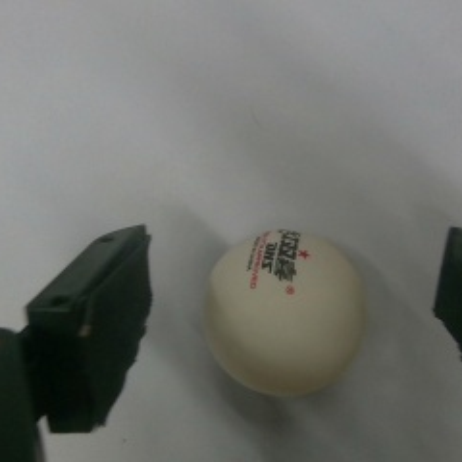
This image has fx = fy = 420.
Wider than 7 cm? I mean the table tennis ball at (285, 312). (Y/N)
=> N
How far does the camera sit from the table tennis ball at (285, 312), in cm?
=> 8.8 cm
